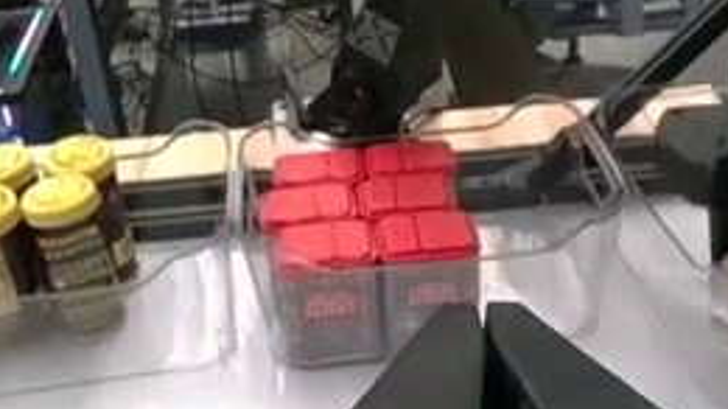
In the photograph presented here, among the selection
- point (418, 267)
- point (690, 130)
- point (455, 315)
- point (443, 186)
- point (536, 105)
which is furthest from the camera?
point (536, 105)

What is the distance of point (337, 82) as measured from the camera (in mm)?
696

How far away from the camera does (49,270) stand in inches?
24.80

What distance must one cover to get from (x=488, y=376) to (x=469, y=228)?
1.662 feet

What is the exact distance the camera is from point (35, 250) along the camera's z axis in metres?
0.62

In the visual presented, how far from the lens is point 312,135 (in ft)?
2.34

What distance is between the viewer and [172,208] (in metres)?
0.77

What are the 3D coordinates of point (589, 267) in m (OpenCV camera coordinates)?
(0.166, 0.046, 0.661)

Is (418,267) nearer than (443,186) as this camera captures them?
Yes

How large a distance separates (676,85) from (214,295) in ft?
1.32

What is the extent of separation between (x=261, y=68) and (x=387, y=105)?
6.727 feet

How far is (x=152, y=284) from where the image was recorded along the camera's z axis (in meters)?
0.69

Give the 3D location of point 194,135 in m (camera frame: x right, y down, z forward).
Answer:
(-0.160, -0.065, 0.868)

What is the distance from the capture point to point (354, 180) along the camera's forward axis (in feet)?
2.11

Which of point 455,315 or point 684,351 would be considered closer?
point 455,315

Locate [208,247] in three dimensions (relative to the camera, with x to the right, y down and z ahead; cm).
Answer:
(-12.2, 3.4, 72.6)

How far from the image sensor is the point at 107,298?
0.63 m

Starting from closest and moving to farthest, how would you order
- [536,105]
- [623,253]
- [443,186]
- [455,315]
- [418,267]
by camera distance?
[455,315] → [418,267] → [443,186] → [623,253] → [536,105]

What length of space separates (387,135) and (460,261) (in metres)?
0.17

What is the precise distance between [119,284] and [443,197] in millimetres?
232

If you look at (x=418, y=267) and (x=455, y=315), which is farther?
(x=418, y=267)

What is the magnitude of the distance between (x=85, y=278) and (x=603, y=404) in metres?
0.59

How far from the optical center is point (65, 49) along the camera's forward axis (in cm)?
205.3
